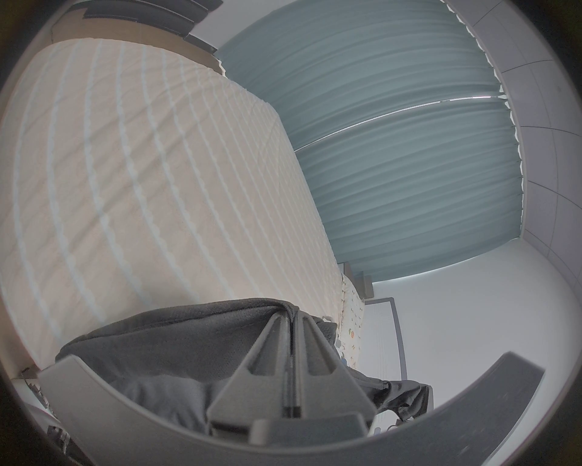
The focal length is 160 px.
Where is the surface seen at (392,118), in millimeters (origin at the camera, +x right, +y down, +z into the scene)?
(877, -980, 1015)

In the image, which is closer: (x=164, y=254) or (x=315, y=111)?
(x=164, y=254)

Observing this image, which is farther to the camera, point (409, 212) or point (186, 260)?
point (409, 212)

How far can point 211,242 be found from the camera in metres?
0.34

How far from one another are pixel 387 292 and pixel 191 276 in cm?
185.2

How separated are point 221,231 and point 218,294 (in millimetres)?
150

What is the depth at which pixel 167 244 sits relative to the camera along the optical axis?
0.799ft

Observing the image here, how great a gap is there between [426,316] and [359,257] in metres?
0.91

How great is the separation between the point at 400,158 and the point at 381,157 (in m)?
0.18

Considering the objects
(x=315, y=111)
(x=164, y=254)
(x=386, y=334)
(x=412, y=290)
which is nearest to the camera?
(x=164, y=254)

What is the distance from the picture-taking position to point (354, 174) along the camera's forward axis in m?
1.34

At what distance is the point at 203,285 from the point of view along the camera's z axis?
11.41 inches

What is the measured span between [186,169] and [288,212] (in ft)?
1.64

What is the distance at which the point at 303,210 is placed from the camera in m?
0.96

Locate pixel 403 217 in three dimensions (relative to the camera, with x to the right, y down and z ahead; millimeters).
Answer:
(1112, -146, 1336)

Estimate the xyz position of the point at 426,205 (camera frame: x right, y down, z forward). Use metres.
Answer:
(1.305, -0.260, 1.209)

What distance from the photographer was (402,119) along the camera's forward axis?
0.99 meters

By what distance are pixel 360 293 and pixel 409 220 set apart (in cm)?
93.0

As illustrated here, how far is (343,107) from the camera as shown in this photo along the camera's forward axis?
43.63 inches

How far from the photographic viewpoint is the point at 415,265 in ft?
4.88

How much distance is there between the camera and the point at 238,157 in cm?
49.9

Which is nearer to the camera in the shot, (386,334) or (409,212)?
(386,334)

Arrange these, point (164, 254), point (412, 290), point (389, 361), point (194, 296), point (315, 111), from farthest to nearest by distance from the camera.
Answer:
point (412, 290) > point (315, 111) > point (389, 361) > point (194, 296) > point (164, 254)
